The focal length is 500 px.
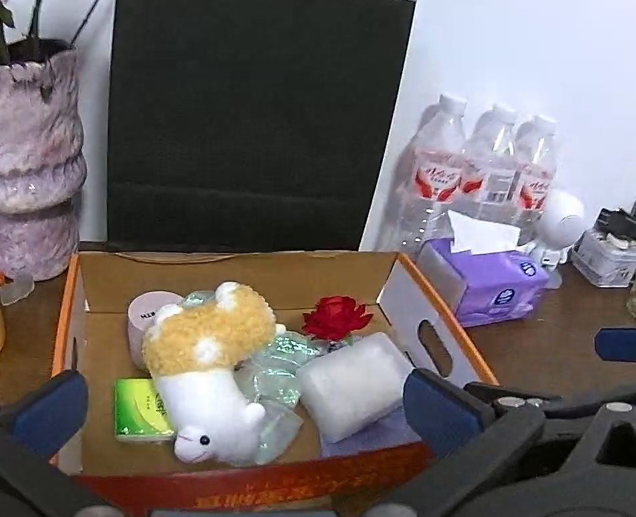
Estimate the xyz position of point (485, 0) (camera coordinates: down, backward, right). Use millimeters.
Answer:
(-304, -517, 211)

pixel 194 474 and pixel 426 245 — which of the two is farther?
pixel 426 245

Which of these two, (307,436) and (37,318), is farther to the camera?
(37,318)

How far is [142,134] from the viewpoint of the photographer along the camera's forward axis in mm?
408

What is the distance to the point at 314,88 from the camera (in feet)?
1.374

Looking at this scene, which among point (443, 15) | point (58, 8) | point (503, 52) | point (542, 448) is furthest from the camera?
point (503, 52)

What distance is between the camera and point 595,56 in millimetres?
584

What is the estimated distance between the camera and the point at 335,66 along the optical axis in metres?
0.411

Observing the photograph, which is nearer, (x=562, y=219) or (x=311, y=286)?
(x=311, y=286)

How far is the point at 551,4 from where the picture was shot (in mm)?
531

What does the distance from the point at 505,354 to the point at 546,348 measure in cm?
7.1

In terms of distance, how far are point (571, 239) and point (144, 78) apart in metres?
0.592

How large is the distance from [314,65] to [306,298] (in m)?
0.237

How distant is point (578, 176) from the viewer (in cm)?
69.0

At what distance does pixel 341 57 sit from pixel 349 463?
32.3 cm

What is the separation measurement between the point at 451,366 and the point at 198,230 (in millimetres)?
270

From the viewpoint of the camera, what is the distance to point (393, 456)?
32.3 centimetres

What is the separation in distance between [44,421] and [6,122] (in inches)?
14.49

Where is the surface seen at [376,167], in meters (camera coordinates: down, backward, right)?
(-0.086, -0.471, 0.057)

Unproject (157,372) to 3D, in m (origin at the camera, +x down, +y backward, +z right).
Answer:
(0.081, -0.331, -0.111)

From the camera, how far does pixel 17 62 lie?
1.142 ft

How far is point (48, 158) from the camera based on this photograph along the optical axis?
15.99 inches

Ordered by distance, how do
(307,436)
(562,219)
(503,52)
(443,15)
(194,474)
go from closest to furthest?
1. (194,474)
2. (307,436)
3. (443,15)
4. (503,52)
5. (562,219)
